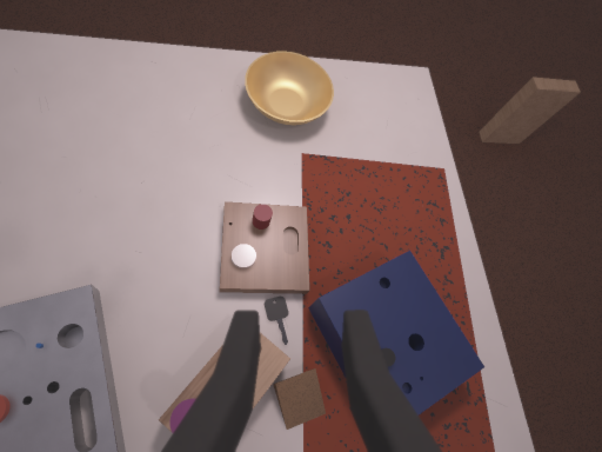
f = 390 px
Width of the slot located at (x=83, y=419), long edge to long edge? About 0.020 meters.
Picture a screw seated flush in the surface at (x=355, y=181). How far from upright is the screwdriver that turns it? About 0°.
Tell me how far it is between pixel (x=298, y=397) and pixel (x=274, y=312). About 0.103 meters.
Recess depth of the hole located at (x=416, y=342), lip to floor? About 0.027 meters.
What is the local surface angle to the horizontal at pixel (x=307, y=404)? About 25°.
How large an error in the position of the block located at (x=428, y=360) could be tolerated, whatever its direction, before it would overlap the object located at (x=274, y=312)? About 0.027 meters.
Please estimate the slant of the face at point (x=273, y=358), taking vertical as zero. About 90°.
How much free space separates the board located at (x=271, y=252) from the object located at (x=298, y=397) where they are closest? About 0.094 meters.
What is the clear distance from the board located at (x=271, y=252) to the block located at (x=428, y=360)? About 0.017 meters.
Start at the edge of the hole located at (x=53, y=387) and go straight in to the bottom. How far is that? About 0.020 meters.
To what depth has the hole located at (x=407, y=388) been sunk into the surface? About 0.007 meters.
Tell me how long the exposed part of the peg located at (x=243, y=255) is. About 0.007 meters.
